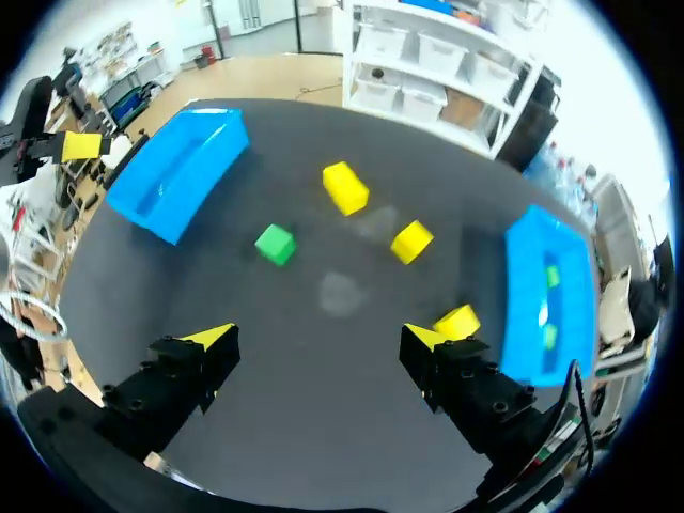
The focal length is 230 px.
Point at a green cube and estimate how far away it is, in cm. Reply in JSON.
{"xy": [276, 244], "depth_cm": 23.5}
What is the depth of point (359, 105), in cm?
130.9
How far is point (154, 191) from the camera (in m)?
0.32
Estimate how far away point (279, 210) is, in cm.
28.8
